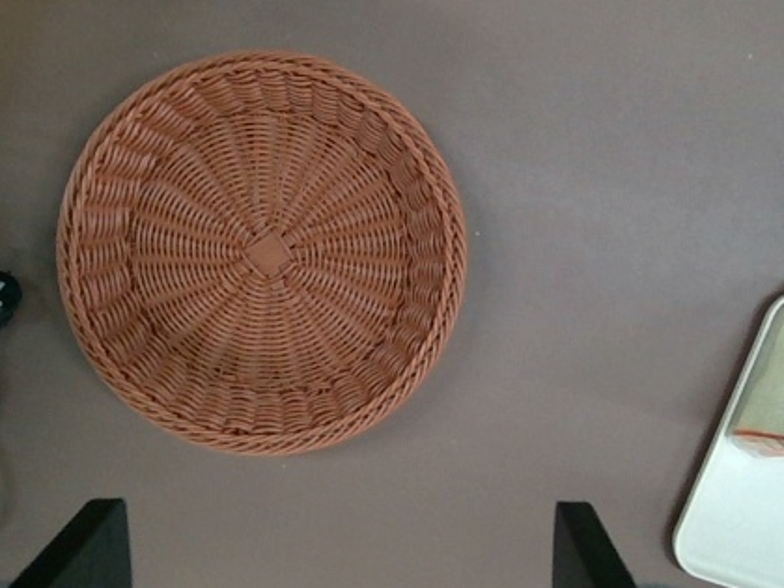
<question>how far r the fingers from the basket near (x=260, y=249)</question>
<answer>41 centimeters</answer>
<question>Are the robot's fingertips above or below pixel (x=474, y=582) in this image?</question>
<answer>above</answer>
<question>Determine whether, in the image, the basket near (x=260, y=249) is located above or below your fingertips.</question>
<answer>above</answer>
